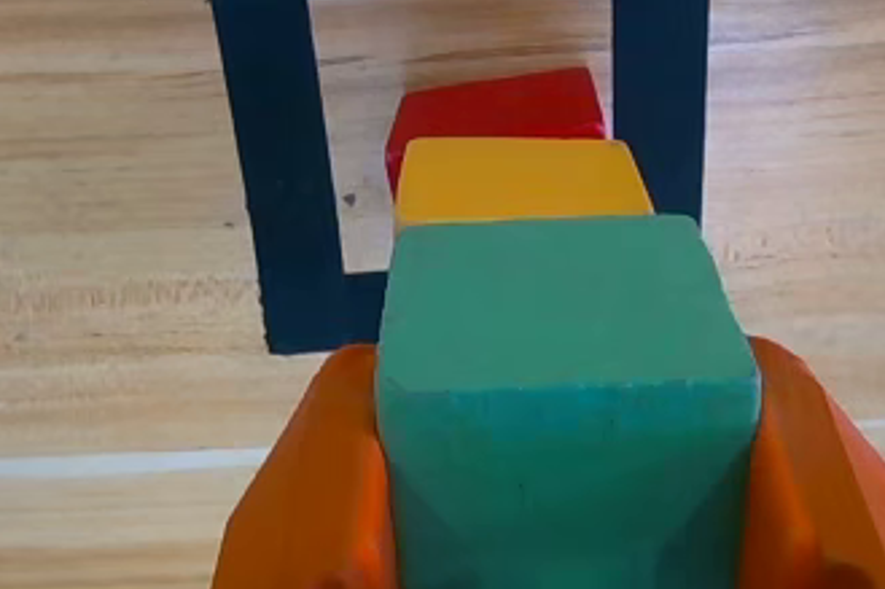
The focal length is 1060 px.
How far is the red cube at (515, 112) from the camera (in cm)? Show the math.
Real span ≈ 4.5 cm
Edges: (385, 149), (595, 90)
Apparent span = √((595 − 385)² + (149 − 90)²) = 218 px
Distance from the camera = focal length × real span ÷ apparent span = 1060 × 4.5 ÷ 218 = 21.9 cm
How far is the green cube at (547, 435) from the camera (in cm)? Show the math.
Real span ≈ 3.9 cm
Edges: (384, 443), (755, 425)
Apparent span = √((755 − 384)² + (443 − 425)²) = 371 px
Distance from the camera = focal length × real span ÷ apparent span = 1060 × 3.9 ÷ 371 = 11.1 cm
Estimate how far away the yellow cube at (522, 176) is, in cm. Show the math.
Real span ≈ 3.8 cm
Edges: (396, 188), (635, 167)
Apparent span = √((635 − 396)² + (188 − 167)²) = 240 px
Distance from the camera = focal length × real span ÷ apparent span = 1060 × 3.8 ÷ 240 = 16.8 cm
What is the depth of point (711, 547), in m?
0.119
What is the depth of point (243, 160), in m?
0.233
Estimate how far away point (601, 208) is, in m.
0.156
